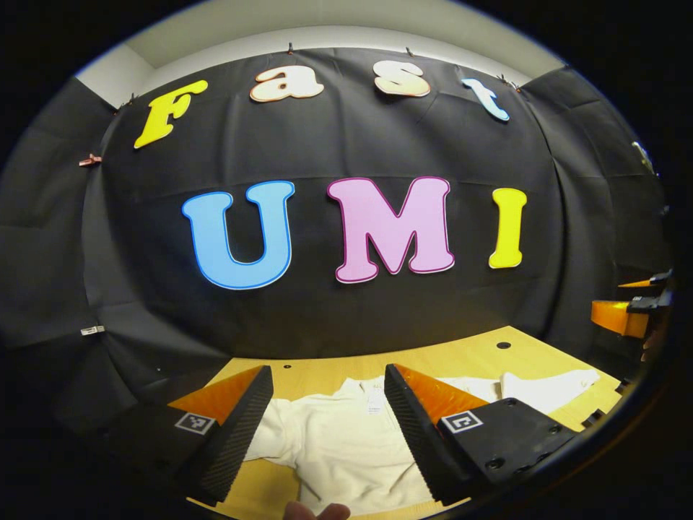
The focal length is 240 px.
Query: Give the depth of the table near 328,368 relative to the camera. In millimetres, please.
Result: about 638 mm
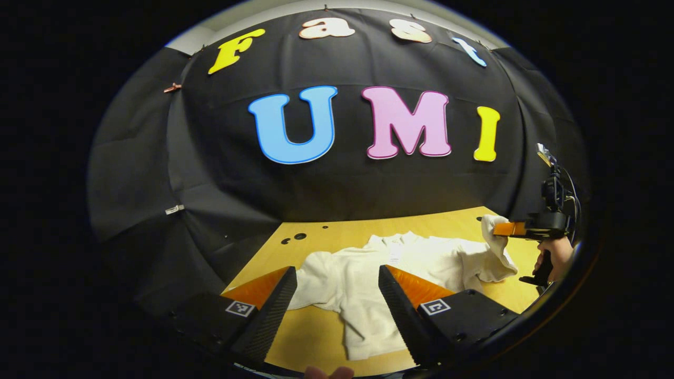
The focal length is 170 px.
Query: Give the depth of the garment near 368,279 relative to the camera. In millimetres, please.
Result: about 376 mm
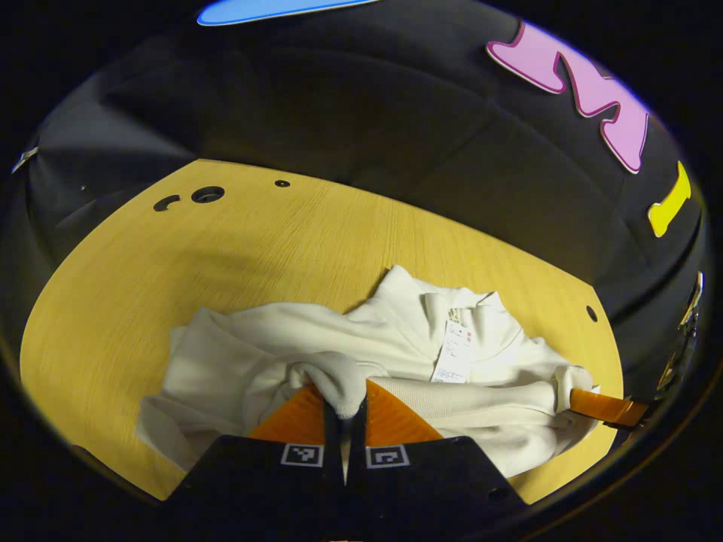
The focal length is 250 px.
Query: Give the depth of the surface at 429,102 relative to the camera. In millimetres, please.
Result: about 208 mm
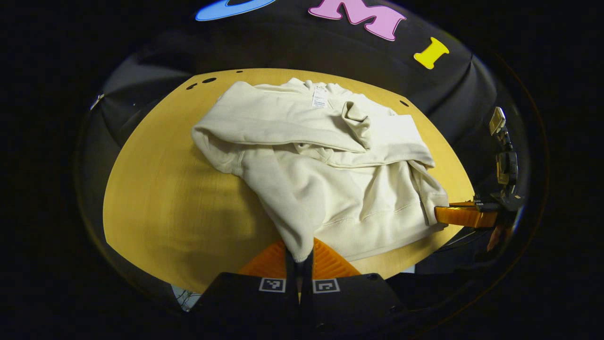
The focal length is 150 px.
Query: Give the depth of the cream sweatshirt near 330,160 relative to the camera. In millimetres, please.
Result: about 212 mm
